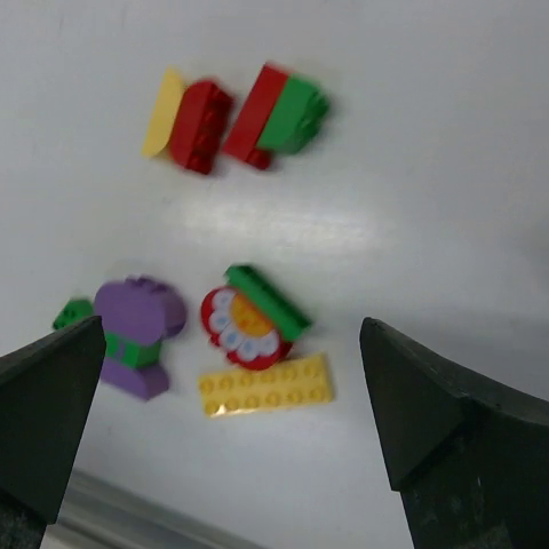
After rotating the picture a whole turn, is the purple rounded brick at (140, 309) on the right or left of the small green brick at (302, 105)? Left.
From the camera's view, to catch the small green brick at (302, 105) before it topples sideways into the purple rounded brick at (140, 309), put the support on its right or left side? Left.
